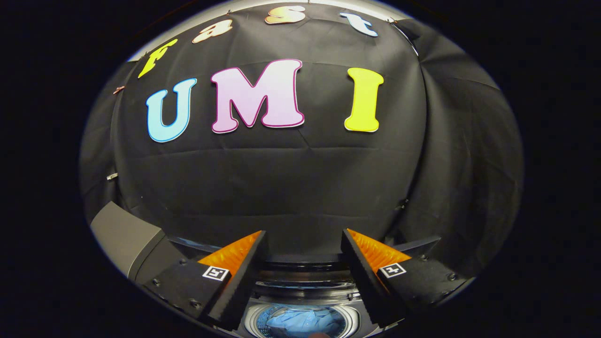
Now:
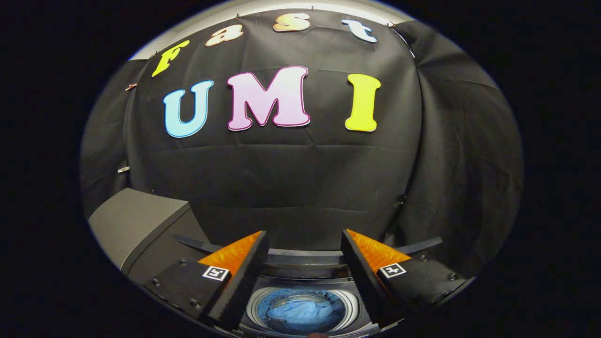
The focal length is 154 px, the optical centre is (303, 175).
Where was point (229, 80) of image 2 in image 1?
[213, 77]
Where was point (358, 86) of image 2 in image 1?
[358, 81]
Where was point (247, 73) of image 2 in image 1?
[233, 68]
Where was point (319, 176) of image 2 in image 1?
[315, 182]
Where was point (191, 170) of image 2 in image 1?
[177, 177]
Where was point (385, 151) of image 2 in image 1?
[387, 154]
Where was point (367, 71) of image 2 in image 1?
[369, 65]
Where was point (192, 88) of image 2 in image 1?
[175, 87]
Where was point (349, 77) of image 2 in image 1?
[349, 71]
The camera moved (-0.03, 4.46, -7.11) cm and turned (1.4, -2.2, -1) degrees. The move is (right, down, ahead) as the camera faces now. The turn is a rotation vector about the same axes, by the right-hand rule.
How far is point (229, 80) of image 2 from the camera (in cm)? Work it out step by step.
Match in image 1: (213, 77)
Lens distortion: too large to triangulate
Depth by eye ≈ 50.5 cm
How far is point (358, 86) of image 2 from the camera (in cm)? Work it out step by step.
Match in image 1: (358, 81)
Lens distortion: too large to triangulate
Depth by eye ≈ 53.4 cm
